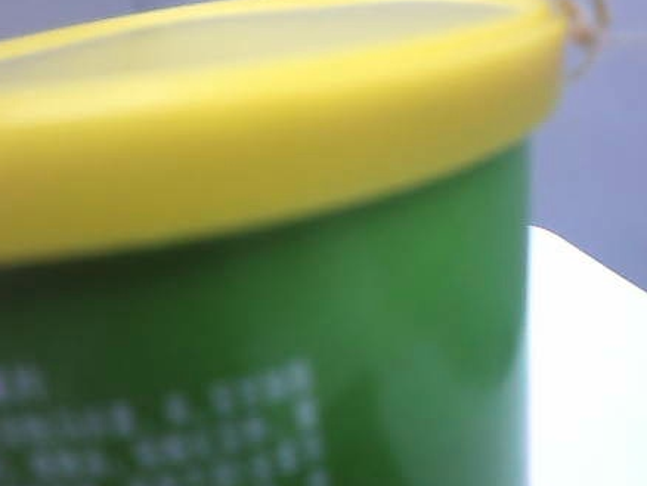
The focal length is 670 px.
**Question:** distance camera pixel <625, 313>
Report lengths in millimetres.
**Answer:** 337 millimetres

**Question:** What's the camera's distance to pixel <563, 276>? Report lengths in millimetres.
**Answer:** 373 millimetres

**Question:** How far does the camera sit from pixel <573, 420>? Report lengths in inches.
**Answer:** 11.4 inches

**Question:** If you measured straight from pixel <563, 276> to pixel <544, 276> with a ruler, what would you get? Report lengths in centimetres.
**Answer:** 1.1 centimetres

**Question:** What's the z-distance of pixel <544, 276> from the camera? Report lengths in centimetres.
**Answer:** 37.9 centimetres

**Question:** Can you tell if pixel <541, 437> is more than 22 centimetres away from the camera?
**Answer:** Yep

